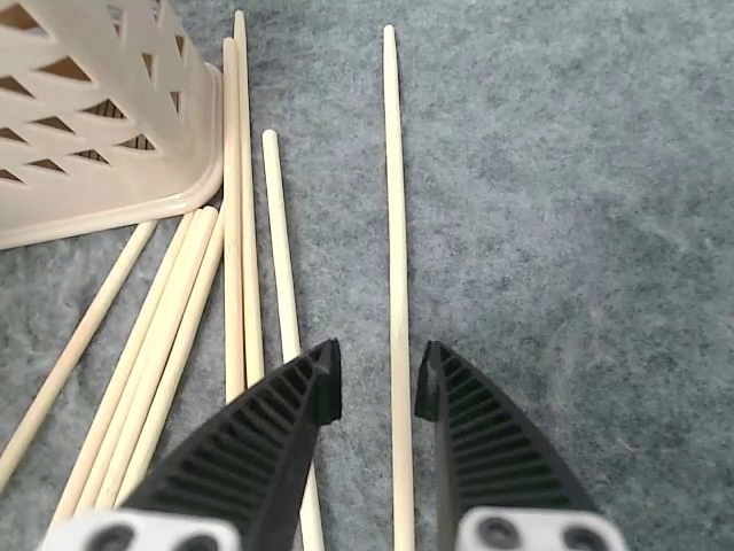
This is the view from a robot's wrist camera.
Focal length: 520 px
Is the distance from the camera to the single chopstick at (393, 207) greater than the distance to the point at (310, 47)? no
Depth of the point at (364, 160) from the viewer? 194 millimeters or so.
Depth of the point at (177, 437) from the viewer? The depth is 170 millimeters.
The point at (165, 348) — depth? Somewhere near 176 millimeters.
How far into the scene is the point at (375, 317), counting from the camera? It's 173 millimeters away.
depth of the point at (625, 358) About 154 millimeters from the camera.
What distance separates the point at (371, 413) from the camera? That's 163 millimeters.
